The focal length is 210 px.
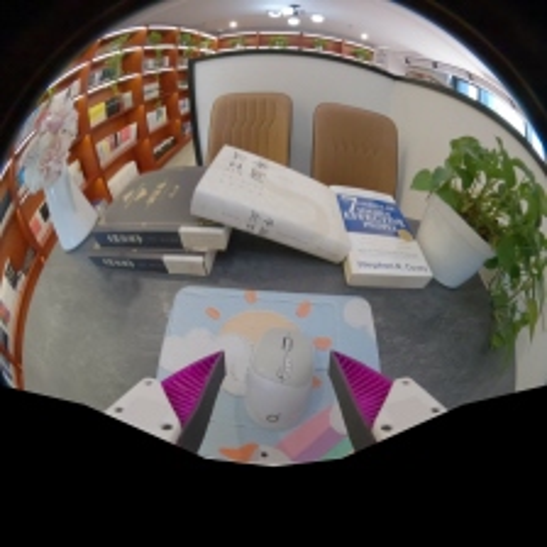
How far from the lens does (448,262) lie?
24.7cm

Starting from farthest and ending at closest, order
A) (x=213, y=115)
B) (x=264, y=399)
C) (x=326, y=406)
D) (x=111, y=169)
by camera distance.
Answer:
(x=111, y=169) → (x=213, y=115) → (x=326, y=406) → (x=264, y=399)

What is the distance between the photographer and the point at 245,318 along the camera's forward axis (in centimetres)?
24.5

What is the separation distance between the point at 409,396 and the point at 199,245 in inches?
10.47

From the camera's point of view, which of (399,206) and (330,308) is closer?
(330,308)

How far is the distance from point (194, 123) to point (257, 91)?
0.417m

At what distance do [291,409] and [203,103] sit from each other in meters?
1.348

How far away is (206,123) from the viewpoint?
3.172 ft

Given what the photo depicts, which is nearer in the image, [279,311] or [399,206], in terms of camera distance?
[279,311]

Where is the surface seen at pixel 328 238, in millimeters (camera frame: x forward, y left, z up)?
(269, -70, 45)

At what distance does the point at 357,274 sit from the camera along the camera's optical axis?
0.261 m

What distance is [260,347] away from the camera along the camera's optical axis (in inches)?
7.74

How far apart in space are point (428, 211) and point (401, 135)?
34.48 inches

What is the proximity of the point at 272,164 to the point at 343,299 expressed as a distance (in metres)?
0.234

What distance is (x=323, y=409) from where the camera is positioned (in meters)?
0.183

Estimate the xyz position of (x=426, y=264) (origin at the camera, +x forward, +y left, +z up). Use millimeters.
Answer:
(267, -234, 12)

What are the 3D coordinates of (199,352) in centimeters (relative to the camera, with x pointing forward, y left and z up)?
(21.6, 8.4, -8.9)

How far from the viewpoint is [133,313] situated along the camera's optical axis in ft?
0.783

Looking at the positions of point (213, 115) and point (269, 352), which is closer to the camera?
point (269, 352)

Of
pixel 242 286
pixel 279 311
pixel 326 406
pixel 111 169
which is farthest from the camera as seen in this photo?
pixel 111 169

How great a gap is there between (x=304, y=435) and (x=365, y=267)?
8.48 inches

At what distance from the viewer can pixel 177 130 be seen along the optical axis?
2.207 m

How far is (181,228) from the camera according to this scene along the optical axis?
0.807 ft
